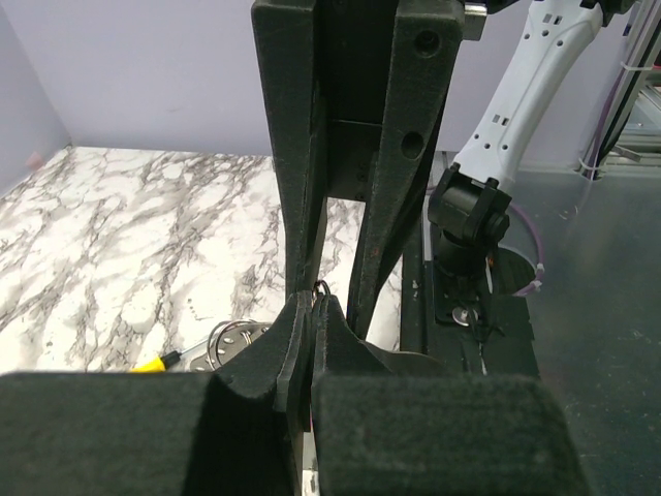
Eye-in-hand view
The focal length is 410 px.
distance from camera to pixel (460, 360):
458 mm
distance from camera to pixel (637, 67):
600 mm
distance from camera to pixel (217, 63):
715 mm
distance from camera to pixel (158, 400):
32 mm
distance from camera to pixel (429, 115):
138 mm
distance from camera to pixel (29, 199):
704 mm
